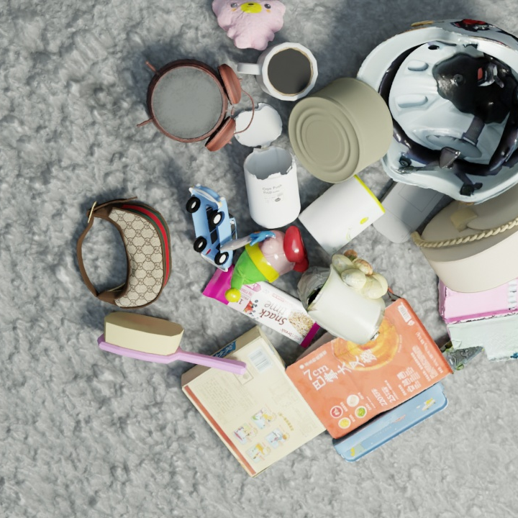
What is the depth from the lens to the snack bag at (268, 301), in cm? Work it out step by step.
Edge pixels: (212, 276), (318, 332)
Actual span across the view ≈ 19.2 cm
Apparent span = √((318 − 212)² + (332 − 276)²) = 120 px
Focal length ≈ 660 px
Distance from the camera = focal length × actual span / apparent span = 660 × 19.2 / 120 = 105.6 cm
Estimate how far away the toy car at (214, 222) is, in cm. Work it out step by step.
Edge pixels: (206, 187), (221, 270)
Actual span across the view ≈ 12.3 cm
Apparent span = √((221 − 206)² + (270 − 187)²) = 84 px
Distance from the camera = focal length × actual span / apparent span = 660 × 12.3 / 84 = 96.6 cm
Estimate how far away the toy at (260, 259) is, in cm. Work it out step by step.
Edge pixels: (224, 293), (308, 263)
Actual span across the view ≈ 13.2 cm
Apparent span = √((308 − 224)² + (293 − 263)²) = 89 px
Distance from the camera = focal length × actual span / apparent span = 660 × 13.2 / 89 = 97.9 cm
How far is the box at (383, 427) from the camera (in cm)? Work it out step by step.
Edge pixels: (338, 453), (445, 394)
Actual span across the view ≈ 20.7 cm
Apparent span = √((445 − 338)² + (453 − 394)²) = 122 px
Distance from the camera = focal length × actual span / apparent span = 660 × 20.7 / 122 = 112.0 cm
